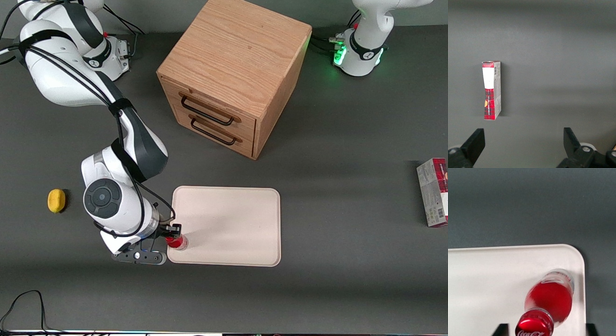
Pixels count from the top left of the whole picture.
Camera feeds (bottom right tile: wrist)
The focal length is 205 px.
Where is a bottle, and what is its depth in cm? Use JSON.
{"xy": [544, 313], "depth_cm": 16.6}
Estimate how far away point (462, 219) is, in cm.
33.0
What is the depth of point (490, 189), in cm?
32.2
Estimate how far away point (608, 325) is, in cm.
33.0
